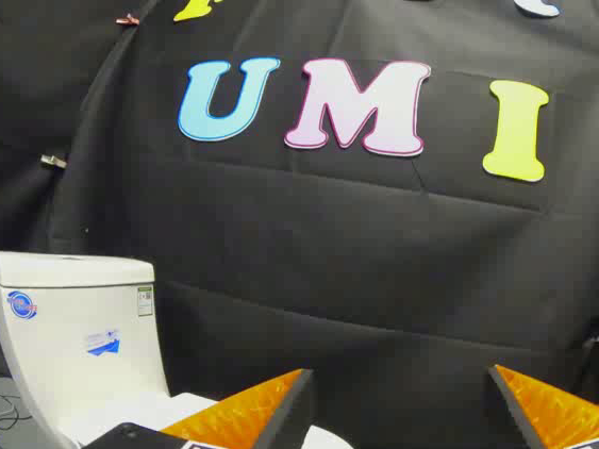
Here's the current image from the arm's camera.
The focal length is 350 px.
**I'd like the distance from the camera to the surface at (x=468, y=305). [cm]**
~68.9 centimetres

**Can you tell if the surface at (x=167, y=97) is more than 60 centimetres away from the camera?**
Yes

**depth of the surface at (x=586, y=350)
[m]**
~0.581 metres

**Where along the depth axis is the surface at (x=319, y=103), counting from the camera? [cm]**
~90.1 centimetres

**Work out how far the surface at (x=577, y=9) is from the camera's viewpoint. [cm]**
~73.9 centimetres

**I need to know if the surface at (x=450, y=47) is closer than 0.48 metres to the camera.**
No

